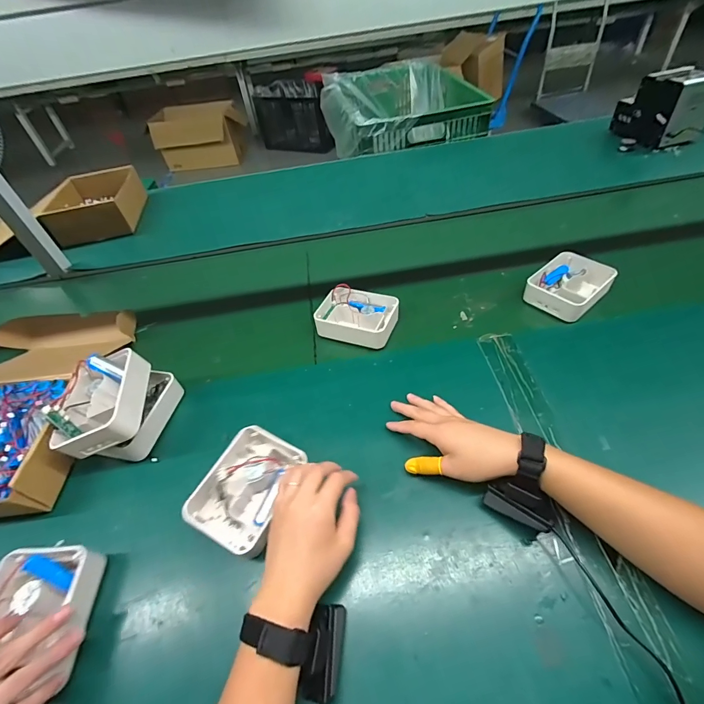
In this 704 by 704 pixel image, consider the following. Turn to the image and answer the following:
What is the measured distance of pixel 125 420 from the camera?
451mm

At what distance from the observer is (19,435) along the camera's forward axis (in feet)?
1.657

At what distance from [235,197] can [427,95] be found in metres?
1.054

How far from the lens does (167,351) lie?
2.167 ft

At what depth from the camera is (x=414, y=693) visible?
34.0 cm

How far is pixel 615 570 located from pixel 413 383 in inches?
12.02

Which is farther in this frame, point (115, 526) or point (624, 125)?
point (624, 125)

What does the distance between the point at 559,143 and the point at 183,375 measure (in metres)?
1.212

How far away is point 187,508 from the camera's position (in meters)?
0.420

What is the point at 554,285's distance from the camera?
64.3 centimetres

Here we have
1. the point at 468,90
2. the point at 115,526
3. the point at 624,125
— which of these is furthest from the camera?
the point at 468,90

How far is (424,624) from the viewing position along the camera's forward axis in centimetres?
36.8

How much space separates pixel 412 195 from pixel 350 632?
0.927m

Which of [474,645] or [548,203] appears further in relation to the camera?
[548,203]

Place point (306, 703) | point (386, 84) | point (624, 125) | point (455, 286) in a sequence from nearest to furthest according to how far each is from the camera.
point (306, 703) < point (455, 286) < point (624, 125) < point (386, 84)

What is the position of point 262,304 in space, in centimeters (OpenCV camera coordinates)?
(-17.9, -9.6, 73.5)

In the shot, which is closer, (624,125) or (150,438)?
(150,438)

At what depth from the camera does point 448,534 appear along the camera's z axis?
416 millimetres

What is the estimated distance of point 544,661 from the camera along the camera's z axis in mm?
342

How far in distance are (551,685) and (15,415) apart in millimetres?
699

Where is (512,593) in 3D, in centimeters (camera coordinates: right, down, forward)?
(16.5, 24.9, 37.6)

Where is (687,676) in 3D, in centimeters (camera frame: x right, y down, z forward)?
(29.8, 28.8, 32.4)
